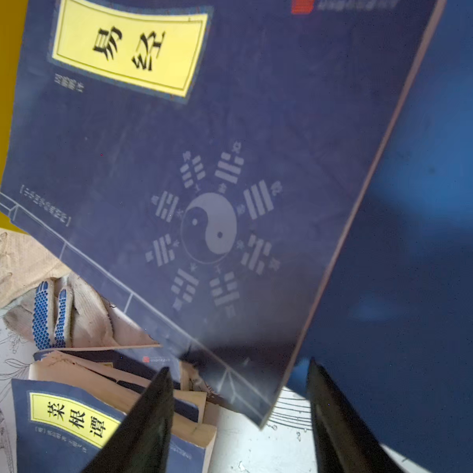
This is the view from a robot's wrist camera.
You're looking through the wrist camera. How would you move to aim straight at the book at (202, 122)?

The horizontal and vertical correction to target the book at (202, 122) is 1.3 cm to the left and 7.6 cm up.

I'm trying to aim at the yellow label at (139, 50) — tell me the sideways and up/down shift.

To point right at the yellow label at (139, 50), I need to shift 4.2 cm to the left and 10.1 cm up.

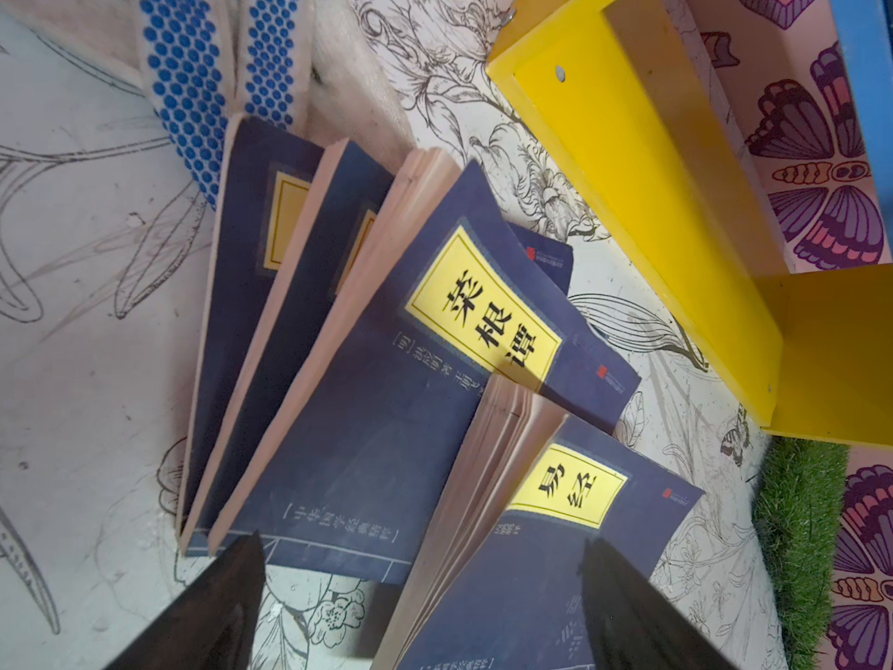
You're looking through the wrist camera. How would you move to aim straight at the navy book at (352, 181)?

The horizontal and vertical correction to target the navy book at (352, 181) is 2.1 cm to the left and 6.7 cm up.

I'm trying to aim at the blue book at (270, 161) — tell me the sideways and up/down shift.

To point right at the blue book at (270, 161), I need to shift 4.7 cm to the left and 7.3 cm up.

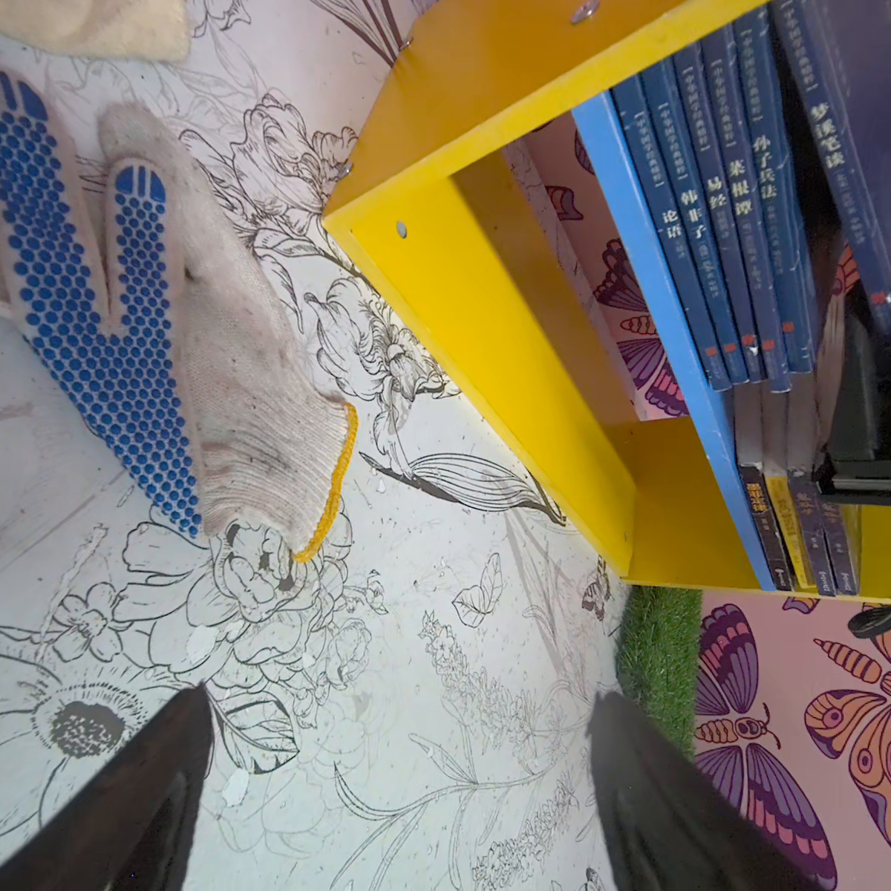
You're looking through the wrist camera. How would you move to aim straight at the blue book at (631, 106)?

The horizontal and vertical correction to target the blue book at (631, 106) is 9.0 cm to the right and 10.7 cm up.

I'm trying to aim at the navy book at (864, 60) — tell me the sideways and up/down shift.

To point right at the navy book at (864, 60), I need to shift 18.7 cm to the right and 12.3 cm up.

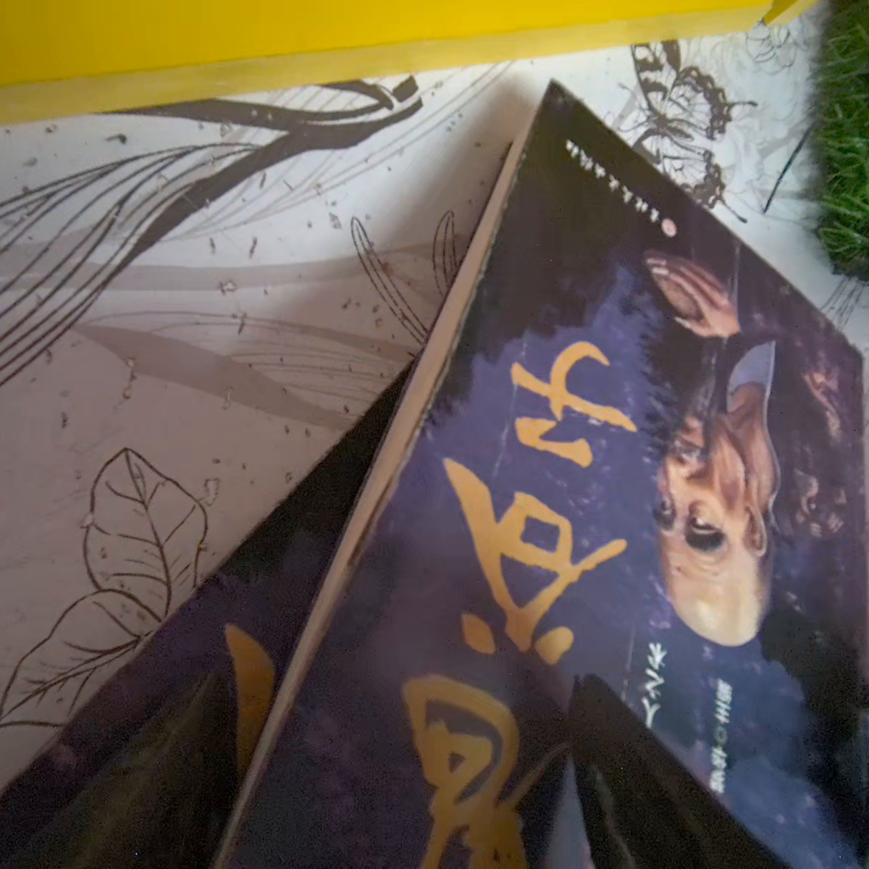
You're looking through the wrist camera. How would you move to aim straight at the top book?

The horizontal and vertical correction to target the top book is 5.0 cm to the right and 2.1 cm up.

